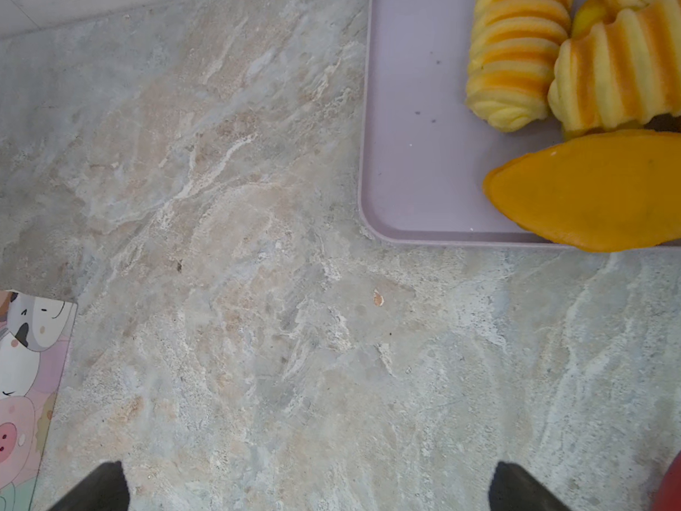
Input: To tow the yellow loaf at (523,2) closer to the centre of the photo, which side of it should the rope be tied to, left or right?
Output: left
Input: Would a rule saying the gripper must be to the left of the yellow loaf, in the camera's view, be satisfied?
Output: yes
